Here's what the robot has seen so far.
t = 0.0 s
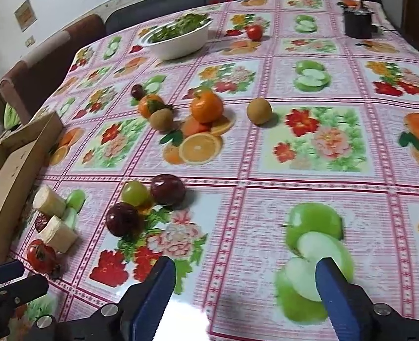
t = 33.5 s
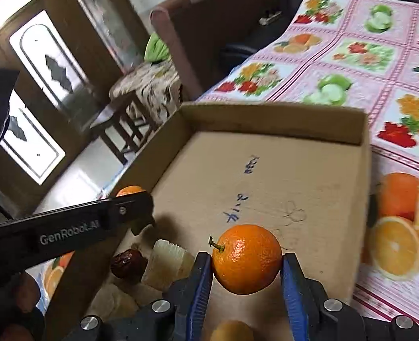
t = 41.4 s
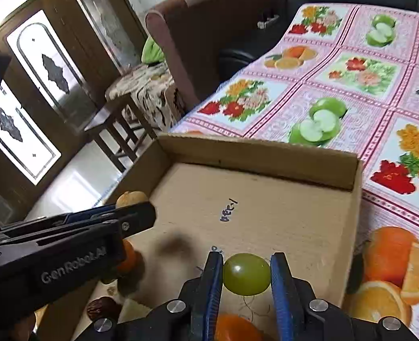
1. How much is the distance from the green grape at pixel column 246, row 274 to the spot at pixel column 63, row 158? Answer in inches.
Approximately 125.6in.
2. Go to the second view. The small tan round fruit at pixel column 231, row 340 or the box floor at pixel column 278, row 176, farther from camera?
The box floor is farther.
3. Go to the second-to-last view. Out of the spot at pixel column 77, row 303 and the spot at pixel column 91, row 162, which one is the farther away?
Probably the spot at pixel column 91, row 162.
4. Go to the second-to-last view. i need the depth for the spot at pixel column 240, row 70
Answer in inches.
Approximately 15.0in.
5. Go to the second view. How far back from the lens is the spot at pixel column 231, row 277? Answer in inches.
Maybe 4.1in.
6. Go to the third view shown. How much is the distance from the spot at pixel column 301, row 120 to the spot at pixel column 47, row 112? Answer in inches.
They're about 118.8in apart.
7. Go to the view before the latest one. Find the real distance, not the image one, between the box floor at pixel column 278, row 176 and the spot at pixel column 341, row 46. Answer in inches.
The distance is about 11.1in.
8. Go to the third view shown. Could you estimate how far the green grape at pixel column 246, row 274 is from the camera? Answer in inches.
Maybe 4.2in.
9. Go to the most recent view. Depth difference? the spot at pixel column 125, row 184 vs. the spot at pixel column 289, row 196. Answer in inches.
That's about 1.9in.
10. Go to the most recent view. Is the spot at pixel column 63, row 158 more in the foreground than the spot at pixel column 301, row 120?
No.
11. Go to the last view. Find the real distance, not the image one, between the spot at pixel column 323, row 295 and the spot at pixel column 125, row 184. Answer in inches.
About 8.0in, straight-line.
